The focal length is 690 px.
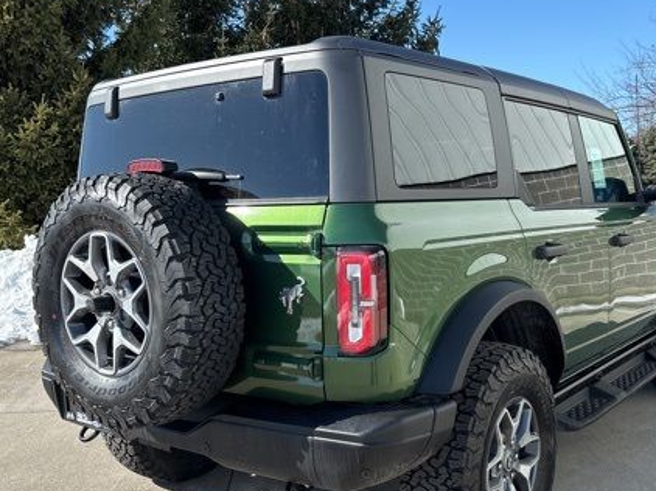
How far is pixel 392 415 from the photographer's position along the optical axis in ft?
7.43

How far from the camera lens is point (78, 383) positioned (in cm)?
253

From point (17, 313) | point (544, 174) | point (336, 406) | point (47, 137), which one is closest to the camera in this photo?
point (336, 406)

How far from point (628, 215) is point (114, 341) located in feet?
10.1

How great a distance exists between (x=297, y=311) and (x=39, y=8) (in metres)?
8.62

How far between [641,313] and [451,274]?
7.64ft

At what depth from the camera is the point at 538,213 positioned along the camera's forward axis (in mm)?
3208

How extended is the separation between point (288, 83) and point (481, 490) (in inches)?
65.5

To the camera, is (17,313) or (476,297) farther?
(17,313)

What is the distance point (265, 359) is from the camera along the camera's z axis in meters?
2.44

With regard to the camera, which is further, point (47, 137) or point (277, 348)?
point (47, 137)

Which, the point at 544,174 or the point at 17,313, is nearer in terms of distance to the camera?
the point at 544,174

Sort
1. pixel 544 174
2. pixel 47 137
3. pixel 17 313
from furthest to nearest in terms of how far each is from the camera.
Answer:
pixel 47 137 → pixel 17 313 → pixel 544 174

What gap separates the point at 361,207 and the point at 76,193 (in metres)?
1.05

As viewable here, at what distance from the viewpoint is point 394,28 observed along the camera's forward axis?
14.4 meters

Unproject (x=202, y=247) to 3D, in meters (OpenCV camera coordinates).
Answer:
(-0.42, 0.01, 2.30)

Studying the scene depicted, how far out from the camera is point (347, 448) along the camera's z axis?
219cm

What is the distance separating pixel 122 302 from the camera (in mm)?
2414

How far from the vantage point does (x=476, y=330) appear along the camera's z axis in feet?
8.32

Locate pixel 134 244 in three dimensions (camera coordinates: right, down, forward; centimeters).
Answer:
(-65, 0, 233)

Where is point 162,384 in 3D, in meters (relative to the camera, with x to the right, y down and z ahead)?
(-0.54, 0.46, 2.25)

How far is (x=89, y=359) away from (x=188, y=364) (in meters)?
0.55

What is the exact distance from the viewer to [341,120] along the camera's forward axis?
2.41 metres
